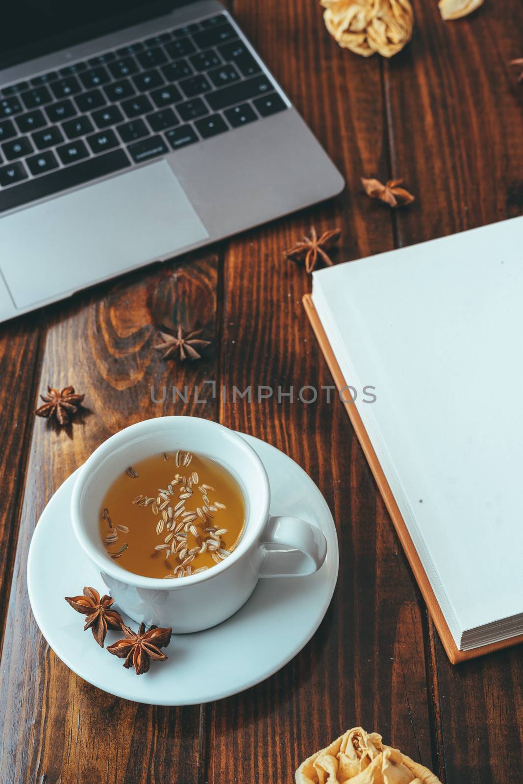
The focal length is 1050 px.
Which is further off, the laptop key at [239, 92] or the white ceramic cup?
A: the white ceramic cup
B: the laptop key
B
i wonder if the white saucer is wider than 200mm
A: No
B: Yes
A
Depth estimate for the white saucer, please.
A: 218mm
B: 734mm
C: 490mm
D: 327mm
C
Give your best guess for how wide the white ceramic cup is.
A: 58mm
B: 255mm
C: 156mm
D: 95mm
D
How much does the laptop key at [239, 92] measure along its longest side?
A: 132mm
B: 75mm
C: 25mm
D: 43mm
D
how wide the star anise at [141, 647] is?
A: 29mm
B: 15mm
A
